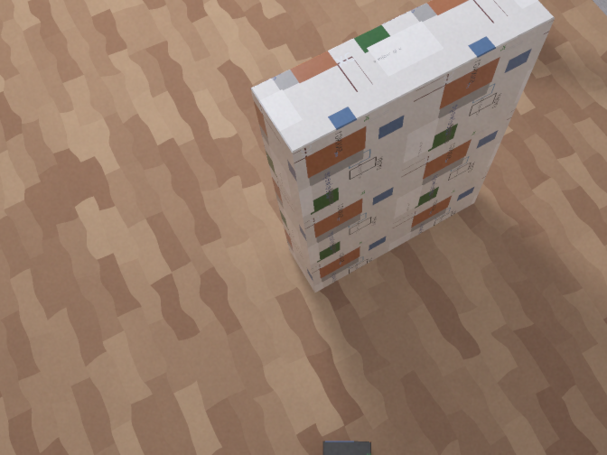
how far behind the point at column 500, row 39, depth-wise, is the point at column 586, row 65, in cm? Just the number.
34.0
Estimate how far from the lens the box seen at column 394, row 127 is. Report lengths in cm. Just the number.
43.5
What distance is the point at column 398, row 7 from the camera at, in cm? Just the number.
80.9
